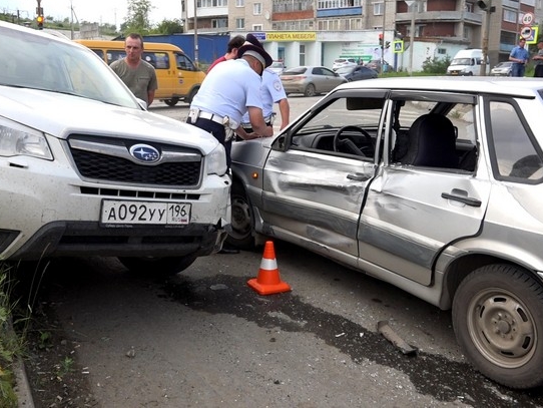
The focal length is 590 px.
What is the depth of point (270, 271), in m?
4.289
